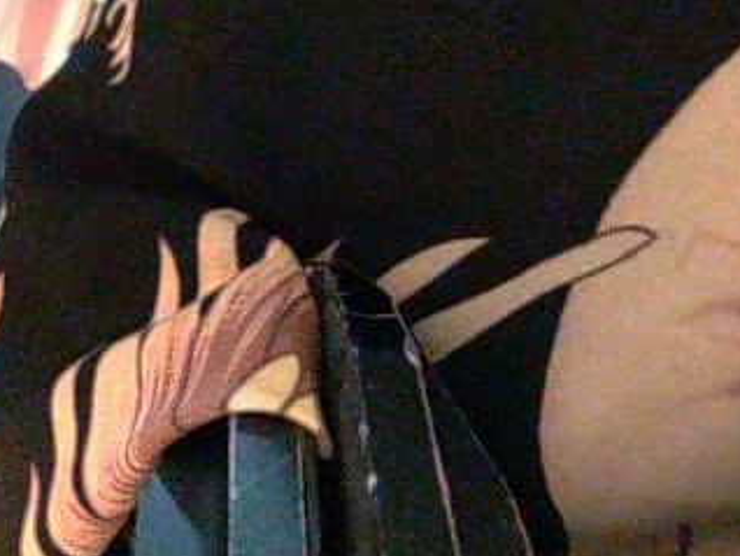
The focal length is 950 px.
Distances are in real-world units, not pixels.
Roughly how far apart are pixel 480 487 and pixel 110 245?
56 millimetres

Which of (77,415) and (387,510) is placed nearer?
(387,510)

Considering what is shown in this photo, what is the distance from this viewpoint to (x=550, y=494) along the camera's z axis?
0.326 feet

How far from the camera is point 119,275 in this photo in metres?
0.109

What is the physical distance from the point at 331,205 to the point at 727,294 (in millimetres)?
45

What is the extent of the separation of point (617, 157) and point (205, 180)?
4.6 centimetres

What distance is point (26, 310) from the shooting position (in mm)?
116

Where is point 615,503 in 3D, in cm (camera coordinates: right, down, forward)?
(2.3, 2.1, 9.5)

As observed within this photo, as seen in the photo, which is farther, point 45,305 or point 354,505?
point 45,305

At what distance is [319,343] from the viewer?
8.5 cm

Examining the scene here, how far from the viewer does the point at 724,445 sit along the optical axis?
89mm

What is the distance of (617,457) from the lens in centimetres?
9.3

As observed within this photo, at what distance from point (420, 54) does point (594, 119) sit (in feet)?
0.061

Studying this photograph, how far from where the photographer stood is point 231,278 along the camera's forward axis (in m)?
0.096

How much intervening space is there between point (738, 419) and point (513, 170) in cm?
3.2

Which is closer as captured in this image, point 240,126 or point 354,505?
point 354,505

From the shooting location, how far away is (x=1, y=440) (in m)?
0.110

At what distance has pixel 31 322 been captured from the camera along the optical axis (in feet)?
0.379

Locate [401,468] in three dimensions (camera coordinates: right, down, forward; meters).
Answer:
(0.002, 0.014, 0.074)

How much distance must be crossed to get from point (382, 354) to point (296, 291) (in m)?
0.011

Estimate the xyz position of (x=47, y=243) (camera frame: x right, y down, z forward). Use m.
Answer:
(-0.042, -0.004, 0.118)
